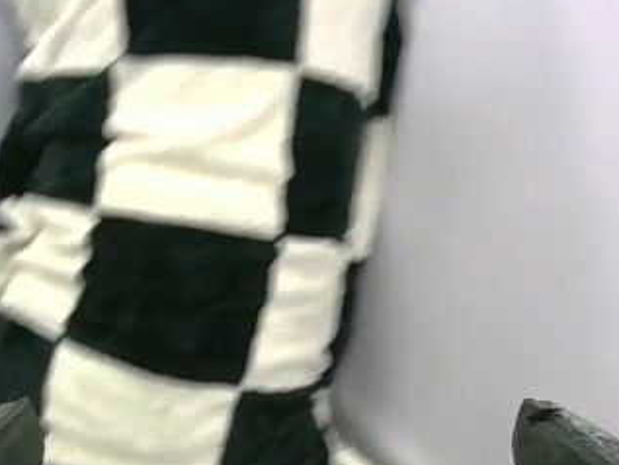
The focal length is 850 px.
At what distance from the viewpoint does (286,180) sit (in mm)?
733

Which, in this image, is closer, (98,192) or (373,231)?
(98,192)

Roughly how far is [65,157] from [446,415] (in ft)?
1.472

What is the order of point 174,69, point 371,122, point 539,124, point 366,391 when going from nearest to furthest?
1. point 174,69
2. point 539,124
3. point 371,122
4. point 366,391

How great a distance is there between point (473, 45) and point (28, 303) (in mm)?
458

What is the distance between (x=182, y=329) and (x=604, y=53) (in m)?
0.405

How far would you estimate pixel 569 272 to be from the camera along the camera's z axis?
2.409 feet

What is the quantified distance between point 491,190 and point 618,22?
17.7 centimetres

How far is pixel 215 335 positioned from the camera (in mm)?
703

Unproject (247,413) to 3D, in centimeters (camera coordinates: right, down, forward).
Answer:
(-5.5, 15.8, 72.4)

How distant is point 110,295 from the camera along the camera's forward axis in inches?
27.52

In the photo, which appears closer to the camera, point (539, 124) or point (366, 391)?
point (539, 124)

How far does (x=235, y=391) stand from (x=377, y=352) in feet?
0.800

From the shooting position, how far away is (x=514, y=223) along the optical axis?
2.534ft

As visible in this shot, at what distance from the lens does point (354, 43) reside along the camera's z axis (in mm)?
770

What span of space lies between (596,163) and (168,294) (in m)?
0.367

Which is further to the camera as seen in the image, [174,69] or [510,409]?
[510,409]

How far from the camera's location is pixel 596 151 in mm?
707

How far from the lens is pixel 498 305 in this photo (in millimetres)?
793

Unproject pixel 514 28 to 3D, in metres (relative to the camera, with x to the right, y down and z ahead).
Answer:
(0.175, -0.173, 0.752)

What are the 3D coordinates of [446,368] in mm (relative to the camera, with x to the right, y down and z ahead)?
(138, 138, 849)

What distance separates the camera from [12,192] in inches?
29.49

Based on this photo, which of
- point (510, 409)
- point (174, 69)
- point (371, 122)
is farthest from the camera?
point (371, 122)
